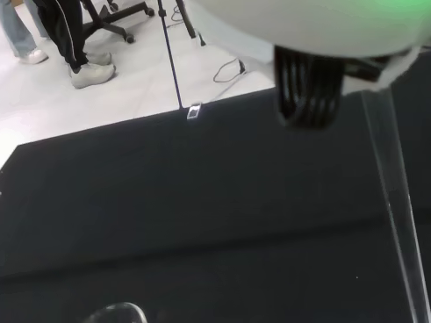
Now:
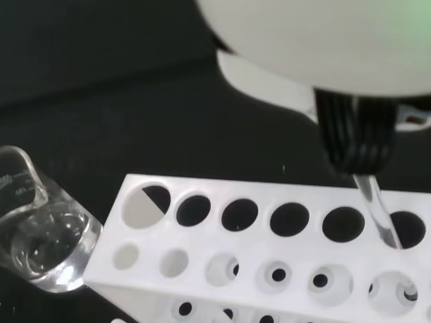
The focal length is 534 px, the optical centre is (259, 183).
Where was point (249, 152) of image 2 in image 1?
[315, 319]
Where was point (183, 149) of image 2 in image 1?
[257, 311]
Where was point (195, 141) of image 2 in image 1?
[268, 305]
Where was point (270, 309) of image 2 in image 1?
out of view
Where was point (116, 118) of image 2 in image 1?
[200, 278]
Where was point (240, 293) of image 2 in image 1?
out of view
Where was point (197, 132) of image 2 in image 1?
[270, 297]
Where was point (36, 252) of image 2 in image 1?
out of view
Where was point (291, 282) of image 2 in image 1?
out of view
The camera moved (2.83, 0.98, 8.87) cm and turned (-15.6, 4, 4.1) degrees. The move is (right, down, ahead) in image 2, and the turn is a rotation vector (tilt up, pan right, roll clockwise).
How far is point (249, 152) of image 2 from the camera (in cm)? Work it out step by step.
In image 1: (315, 319)
Lens distortion: small
Corrected for the turn = (315, 319) rotated by (15.6, -4, -4.1) degrees = (280, 168)
Parallax in x = 280 − 249 = 31 px
Pixels from centre = 280 − 259 = 21 px
Depth = (focal length × move right − pixels from centre × move ahead) / parallax = (534 × 2.83 − 21 × 8.87) / 31 = (1511.22 − 186.27) / 31 = 1324.95 / 31 = 42.7 cm
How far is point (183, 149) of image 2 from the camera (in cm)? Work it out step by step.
In image 1: (257, 311)
Lens distortion: small
Corrected for the turn = (257, 311) rotated by (15.6, -4, -4.1) degrees = (224, 165)
Parallax in x = 224 − 183 = 41 px
Pixels from centre = 224 − 259 = -35 px
Depth = (focal length × move right − pixels from centre × move ahead) / parallax = (534 × 2.83 − (-35) × 8.87) / 41 = (1511.22 − (-310.45)) / 41 = 1821.67 / 41 = 44.4 cm
